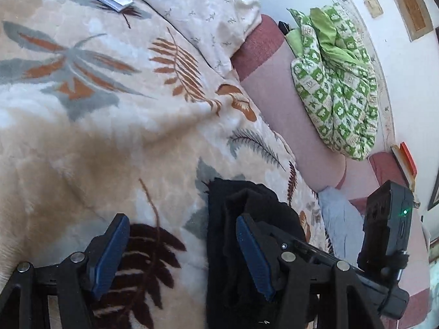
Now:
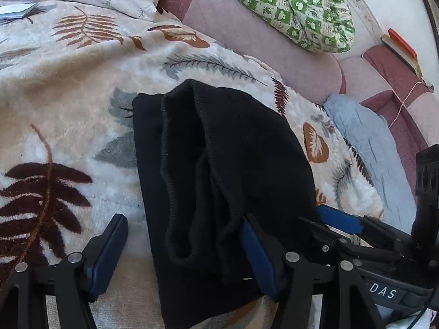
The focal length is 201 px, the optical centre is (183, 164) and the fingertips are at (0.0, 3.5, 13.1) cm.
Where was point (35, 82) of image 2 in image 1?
[154, 135]
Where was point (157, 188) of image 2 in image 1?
[218, 258]
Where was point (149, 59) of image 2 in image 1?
[222, 130]
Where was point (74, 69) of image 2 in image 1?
[179, 129]
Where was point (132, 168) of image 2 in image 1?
[204, 239]
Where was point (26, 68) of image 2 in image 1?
[150, 116]
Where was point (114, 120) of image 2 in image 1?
[197, 193]
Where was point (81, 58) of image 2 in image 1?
[188, 120]
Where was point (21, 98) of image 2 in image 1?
[139, 149]
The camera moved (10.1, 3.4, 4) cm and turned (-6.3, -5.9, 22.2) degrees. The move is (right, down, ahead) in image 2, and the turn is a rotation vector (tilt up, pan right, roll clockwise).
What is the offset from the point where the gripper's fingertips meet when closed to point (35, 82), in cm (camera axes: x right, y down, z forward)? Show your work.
Match in image 1: (154, 135)
Lens distortion: too large to triangulate
Depth by eye ≈ 11.9 cm
Right of the camera ≈ -11.9 cm
Down from the camera ≈ -6.6 cm
From the fingertips = (right, down, depth) - fingertips = (-11.9, -6.6, 11.9) - (0.0, 3.5, 13.1) = (-11.9, -10.1, -1.2) cm
If I closed now, would that point be between the fingertips? no
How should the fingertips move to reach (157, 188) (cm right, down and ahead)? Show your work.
Match in image 1: (218, 258)
Lens distortion: too large to triangulate
Depth by eye ≈ 13.1 cm
Right of the camera = (x - centre x) × depth / focal length = (157 - 183) × 13.1 / 201 = -1.7 cm
Down from the camera = (y - centre y) × depth / focal length = (188 - 164) × 13.1 / 201 = 1.6 cm
From the fingertips = (right, down, depth) - fingertips = (-1.7, 1.6, 13.1) - (0.0, 3.5, 13.1) = (-1.7, -1.9, 0.0) cm
If I closed now, would that point be between the fingertips? maybe
